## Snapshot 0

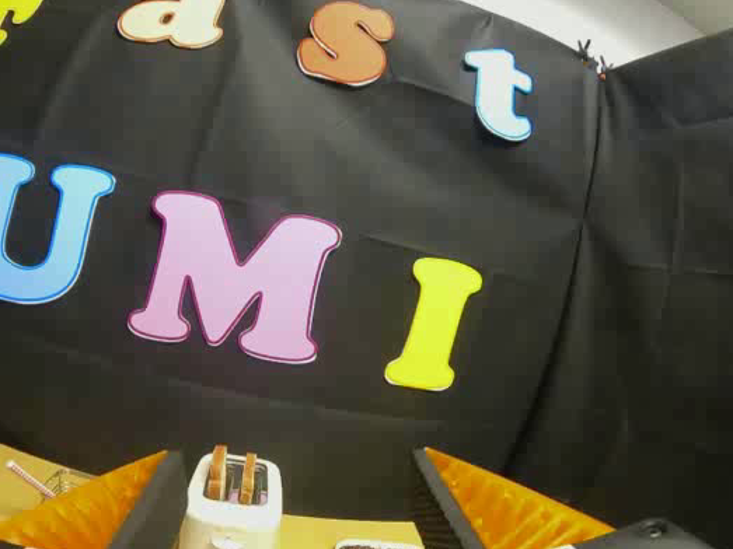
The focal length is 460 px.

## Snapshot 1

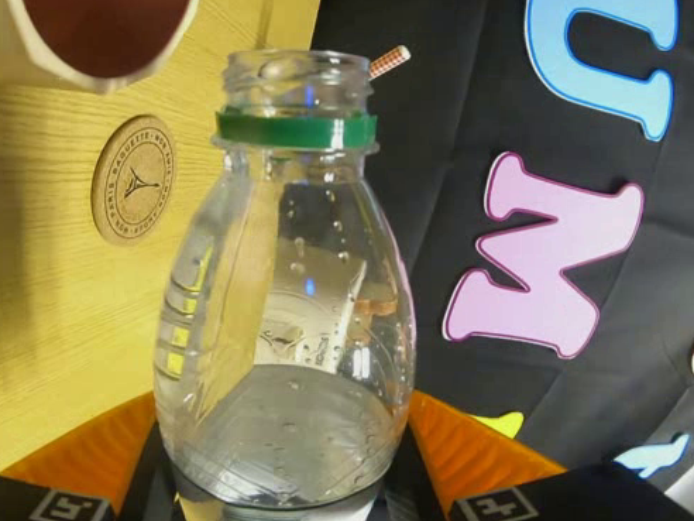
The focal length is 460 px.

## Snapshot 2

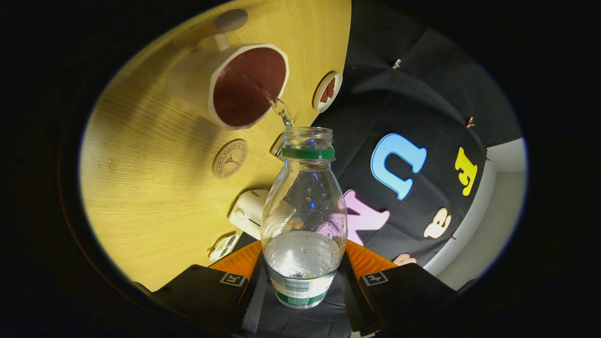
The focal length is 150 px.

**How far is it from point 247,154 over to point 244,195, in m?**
It's about 0.135 m.

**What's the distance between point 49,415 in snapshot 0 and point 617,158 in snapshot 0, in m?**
Straight line: 1.439 m.

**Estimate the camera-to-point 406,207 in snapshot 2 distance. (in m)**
Its depth is about 0.670 m.

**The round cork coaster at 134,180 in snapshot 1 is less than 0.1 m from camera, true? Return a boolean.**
false

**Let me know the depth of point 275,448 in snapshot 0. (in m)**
Point 275,448 in snapshot 0 sits about 0.794 m away.

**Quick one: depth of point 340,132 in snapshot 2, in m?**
0.707 m, roughly.

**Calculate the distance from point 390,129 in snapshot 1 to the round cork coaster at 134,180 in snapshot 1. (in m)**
Close to 0.485 m.

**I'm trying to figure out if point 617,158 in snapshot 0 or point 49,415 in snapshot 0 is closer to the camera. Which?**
Point 49,415 in snapshot 0 is closest.

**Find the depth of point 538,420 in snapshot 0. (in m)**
I'd say 0.930 m.

